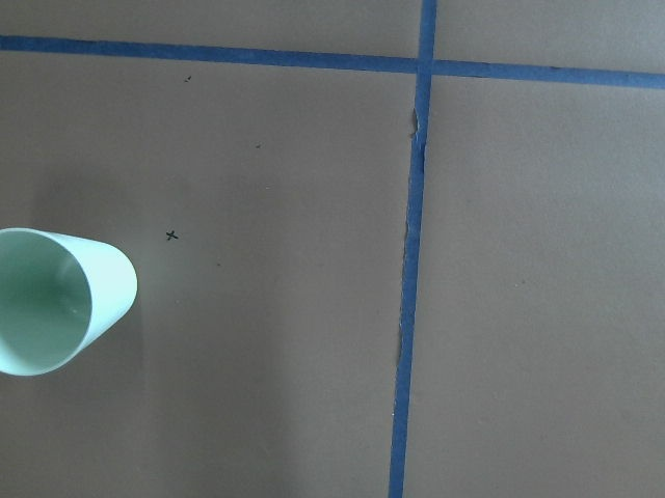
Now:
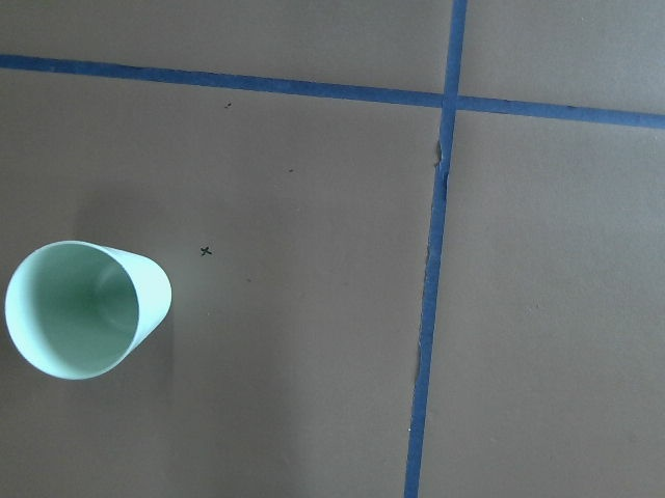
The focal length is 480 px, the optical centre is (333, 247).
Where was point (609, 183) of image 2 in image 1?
[596, 148]
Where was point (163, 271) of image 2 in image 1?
[127, 257]
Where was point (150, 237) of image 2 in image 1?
[111, 222]
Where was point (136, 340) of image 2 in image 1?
[92, 333]
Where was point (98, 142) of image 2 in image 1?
[51, 123]
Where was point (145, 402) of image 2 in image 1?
[116, 395]
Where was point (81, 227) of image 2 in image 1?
[38, 215]
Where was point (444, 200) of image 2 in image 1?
[422, 173]
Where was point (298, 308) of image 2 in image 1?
[272, 292]
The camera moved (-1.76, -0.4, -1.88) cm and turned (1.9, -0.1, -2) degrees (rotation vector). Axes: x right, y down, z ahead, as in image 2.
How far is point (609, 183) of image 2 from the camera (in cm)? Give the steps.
In image 1: (596, 148)
Lens distortion: small
With the camera's turn undone = (596, 148) rotated by (-1.9, 0.1, 2) degrees = (599, 174)
Disparity in x = 599 - 609 = -10 px
Pixels from centre = 599 - 333 = 266 px
Depth = (focal length * move right - pixels from centre * move ahead) / disparity = (480 * (-1.76) - 266 * (-1.88)) / (-10) = (-844.8 - (-500.08)) / (-10) = -344.72 / (-10) = 34.5 cm
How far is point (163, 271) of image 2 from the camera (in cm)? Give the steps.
In image 1: (127, 257)
Lens distortion: small
With the camera's turn undone = (127, 257) rotated by (-1.9, 0.1, 2) degrees = (127, 266)
Disparity in x = 127 - 163 = -36 px
Pixels from centre = 127 - 333 = -206 px
Depth = (focal length * move right - pixels from centre * move ahead) / disparity = (480 * (-1.76) - (-206) * (-1.88)) / (-36) = (-844.8 - 387.28) / (-36) = -1232.08 / (-36) = 34.2 cm
